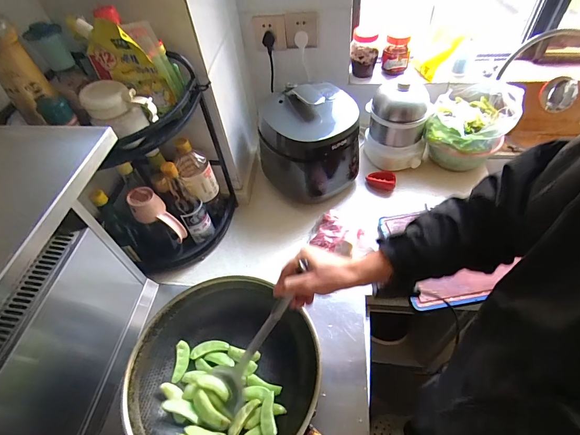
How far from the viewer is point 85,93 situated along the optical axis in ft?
1.75

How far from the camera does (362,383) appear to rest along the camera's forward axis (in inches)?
24.85

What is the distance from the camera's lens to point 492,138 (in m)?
0.85

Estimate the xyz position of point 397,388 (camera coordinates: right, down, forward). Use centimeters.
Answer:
(44.9, 70.8, 133.8)

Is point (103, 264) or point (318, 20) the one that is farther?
point (318, 20)

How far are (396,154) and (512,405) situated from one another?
0.76 m

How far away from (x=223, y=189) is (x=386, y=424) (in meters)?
1.10

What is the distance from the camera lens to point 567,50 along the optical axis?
1.00 m

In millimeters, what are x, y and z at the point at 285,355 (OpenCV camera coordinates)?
(-8, 266, 627)

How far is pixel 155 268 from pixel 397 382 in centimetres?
110.6

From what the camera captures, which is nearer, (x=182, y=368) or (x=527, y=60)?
(x=182, y=368)

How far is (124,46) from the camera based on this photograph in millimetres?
533

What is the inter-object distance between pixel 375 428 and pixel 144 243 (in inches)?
43.58

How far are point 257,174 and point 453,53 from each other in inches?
26.27

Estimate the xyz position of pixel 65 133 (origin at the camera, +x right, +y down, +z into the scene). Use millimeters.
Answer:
(-306, -115, 454)

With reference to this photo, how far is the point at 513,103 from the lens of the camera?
85.6cm

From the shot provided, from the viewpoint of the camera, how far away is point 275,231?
91.7cm

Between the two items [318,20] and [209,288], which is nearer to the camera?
[209,288]

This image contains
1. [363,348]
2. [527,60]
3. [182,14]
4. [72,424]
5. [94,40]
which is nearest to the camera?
[94,40]

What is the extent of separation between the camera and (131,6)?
0.62 m

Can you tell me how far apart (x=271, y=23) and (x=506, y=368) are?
0.94m

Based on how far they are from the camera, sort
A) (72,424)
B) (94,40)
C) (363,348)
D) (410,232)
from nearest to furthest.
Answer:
1. (410,232)
2. (94,40)
3. (363,348)
4. (72,424)

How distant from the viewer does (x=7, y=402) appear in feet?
2.21
